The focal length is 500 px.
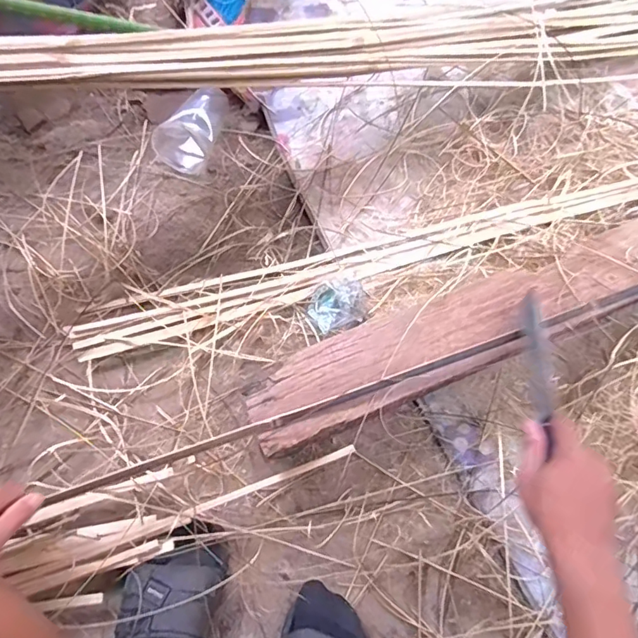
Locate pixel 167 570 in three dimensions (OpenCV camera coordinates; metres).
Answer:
(-0.175, 0.290, 0.573)

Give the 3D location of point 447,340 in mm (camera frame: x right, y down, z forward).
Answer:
(163, 27, 632)

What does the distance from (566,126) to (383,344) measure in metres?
0.594

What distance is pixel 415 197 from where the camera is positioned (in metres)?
0.852

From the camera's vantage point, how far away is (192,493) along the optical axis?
2.134 ft

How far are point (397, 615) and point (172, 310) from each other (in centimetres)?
50.0

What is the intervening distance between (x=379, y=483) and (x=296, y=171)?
52.6 cm

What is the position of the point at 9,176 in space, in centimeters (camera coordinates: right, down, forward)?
(-51.0, -23.5, 82.0)

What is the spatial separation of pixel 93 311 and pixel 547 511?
2.075 feet

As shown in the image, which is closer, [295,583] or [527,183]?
[295,583]

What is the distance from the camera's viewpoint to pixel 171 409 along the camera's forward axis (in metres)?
0.688

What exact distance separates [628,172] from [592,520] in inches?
26.38

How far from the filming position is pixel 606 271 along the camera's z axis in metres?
0.689

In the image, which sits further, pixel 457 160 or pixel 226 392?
pixel 457 160

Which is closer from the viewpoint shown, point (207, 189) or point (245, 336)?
point (245, 336)

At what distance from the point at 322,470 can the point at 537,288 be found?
0.378 m

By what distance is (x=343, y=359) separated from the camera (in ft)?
2.022

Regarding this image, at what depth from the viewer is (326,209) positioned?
2.712ft

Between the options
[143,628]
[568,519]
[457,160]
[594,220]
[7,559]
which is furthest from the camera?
[457,160]

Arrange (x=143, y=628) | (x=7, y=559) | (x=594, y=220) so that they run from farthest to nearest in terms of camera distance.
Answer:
1. (x=594, y=220)
2. (x=7, y=559)
3. (x=143, y=628)

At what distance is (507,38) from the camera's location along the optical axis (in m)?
0.846

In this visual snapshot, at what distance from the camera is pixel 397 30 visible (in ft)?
2.555

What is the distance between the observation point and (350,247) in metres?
0.797
